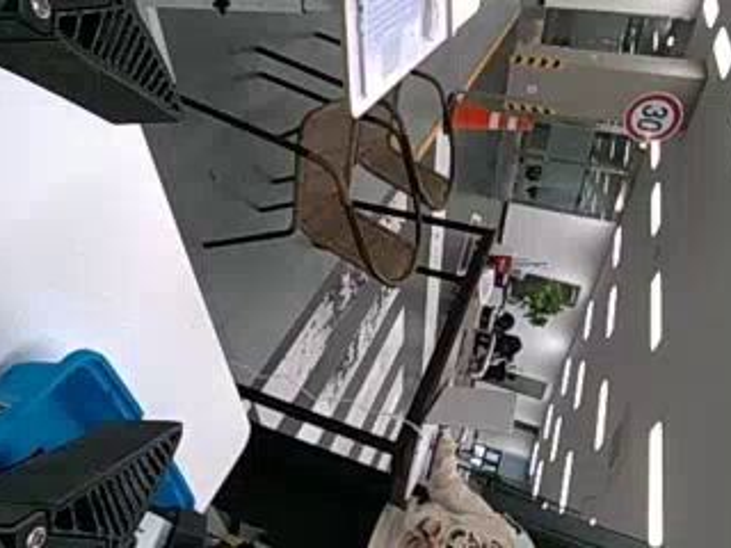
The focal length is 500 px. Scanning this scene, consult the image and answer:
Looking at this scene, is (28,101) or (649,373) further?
(649,373)

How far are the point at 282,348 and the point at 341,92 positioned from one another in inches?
53.80

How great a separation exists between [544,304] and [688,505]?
5762mm

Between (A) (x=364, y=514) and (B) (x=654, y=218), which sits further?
(B) (x=654, y=218)

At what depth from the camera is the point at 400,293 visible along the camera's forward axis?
4749 millimetres

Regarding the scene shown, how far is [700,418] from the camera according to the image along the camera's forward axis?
13.711 ft

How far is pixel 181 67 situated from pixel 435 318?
5.364 metres

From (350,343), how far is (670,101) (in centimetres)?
337.7

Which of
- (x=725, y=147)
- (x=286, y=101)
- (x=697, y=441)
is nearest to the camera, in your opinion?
(x=286, y=101)

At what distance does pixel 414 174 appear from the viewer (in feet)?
5.928

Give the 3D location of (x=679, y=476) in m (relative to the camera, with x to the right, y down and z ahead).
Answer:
(2.768, 1.786, 4.310)

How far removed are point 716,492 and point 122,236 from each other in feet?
14.844

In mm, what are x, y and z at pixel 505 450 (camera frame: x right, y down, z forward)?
(2720, 3437, 9552)

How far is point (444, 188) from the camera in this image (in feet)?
6.875

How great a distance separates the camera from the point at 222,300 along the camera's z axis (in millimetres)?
2049

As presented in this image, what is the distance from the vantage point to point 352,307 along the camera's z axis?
3.586 metres

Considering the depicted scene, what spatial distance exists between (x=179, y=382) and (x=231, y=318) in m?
1.520

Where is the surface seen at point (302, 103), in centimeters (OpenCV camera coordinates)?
(-28.7, -77.7, 224.8)

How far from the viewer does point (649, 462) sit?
5080 mm

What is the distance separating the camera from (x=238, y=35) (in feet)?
5.694

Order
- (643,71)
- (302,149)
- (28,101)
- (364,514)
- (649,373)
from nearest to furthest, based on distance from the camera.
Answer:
(28,101), (302,149), (364,514), (649,373), (643,71)

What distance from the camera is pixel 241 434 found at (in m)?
0.847

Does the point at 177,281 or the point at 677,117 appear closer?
the point at 177,281
